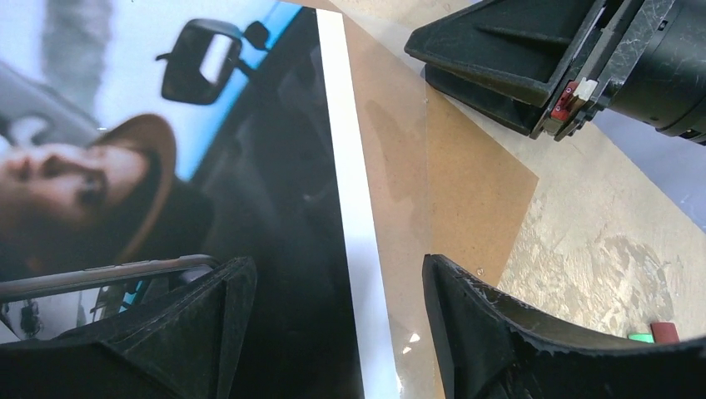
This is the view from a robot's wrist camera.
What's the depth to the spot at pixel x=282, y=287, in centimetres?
approximately 15.8 cm
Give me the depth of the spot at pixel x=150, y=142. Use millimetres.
approximately 157 mm
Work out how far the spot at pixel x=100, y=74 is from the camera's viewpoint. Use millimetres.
approximately 158 mm
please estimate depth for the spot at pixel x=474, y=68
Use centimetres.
approximately 17.3 cm
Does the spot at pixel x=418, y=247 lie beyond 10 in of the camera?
no
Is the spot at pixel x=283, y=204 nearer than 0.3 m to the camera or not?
yes
